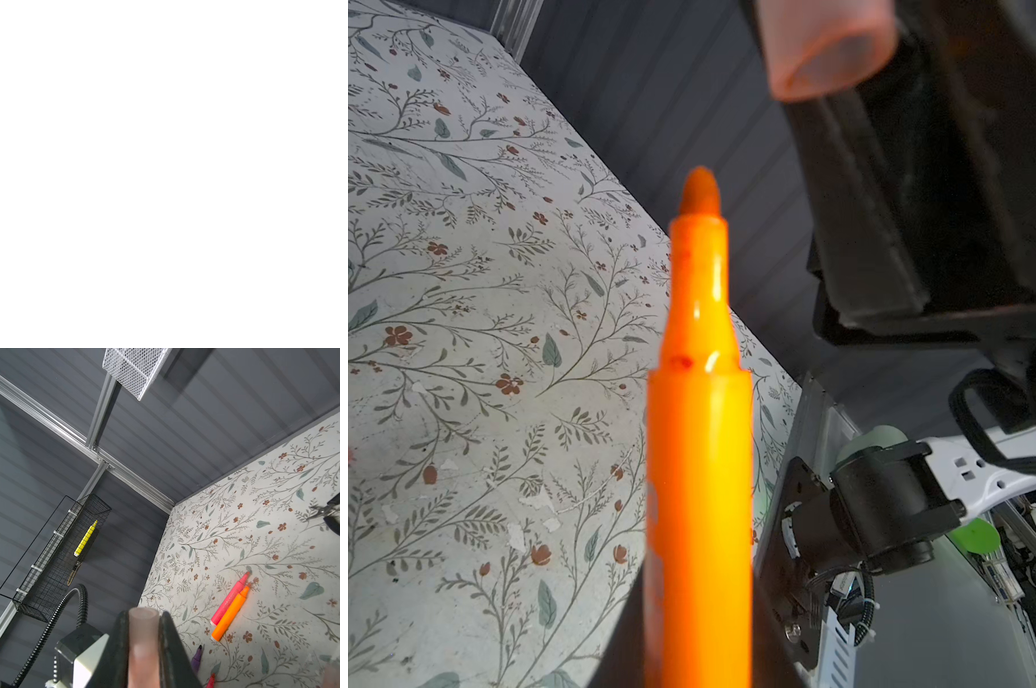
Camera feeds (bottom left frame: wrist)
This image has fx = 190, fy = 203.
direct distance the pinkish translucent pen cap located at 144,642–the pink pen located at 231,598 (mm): 362
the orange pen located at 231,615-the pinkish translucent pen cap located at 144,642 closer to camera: pinkish translucent pen cap
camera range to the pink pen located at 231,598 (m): 0.395
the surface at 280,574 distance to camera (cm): 35.8
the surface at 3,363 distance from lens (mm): 601
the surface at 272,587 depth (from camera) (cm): 35.7
